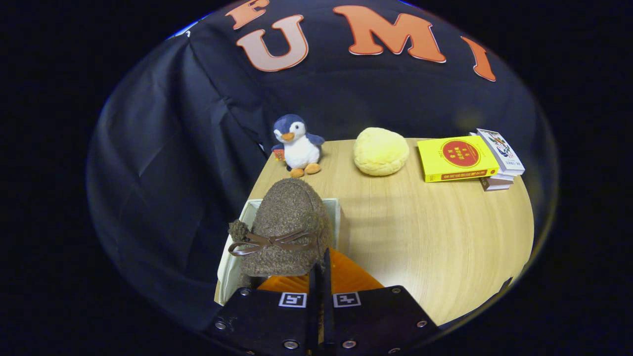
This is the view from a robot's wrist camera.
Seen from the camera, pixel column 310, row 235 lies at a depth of 12.9 centimetres.
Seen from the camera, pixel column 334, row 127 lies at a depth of 65.6 centimetres.
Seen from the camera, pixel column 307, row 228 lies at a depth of 13.4 centimetres.
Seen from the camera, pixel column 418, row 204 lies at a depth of 36.7 centimetres.
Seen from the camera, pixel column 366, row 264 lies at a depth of 31.1 centimetres.
